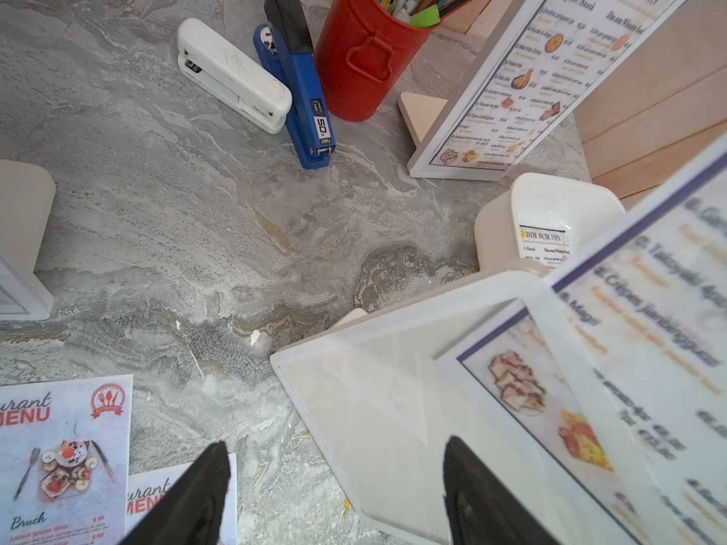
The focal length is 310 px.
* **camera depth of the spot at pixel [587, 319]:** 10.4 cm
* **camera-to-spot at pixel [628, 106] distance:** 59.6 cm
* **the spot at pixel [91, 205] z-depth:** 21.7 cm
